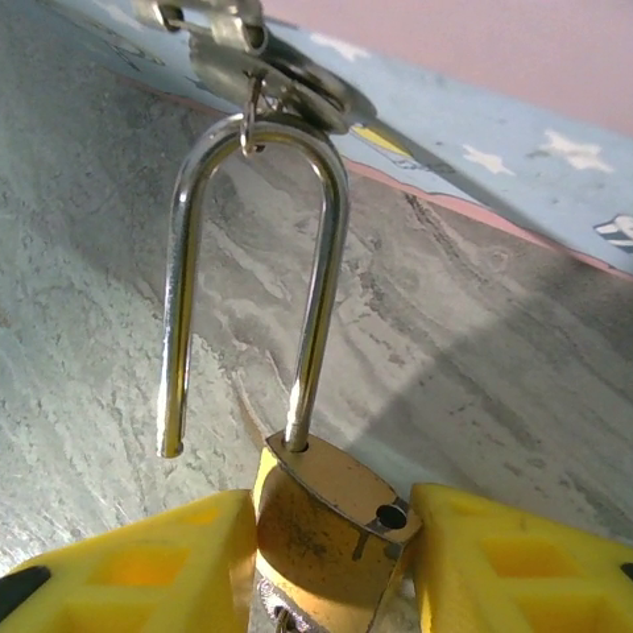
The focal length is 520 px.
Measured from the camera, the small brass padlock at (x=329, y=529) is 0.08 metres away.
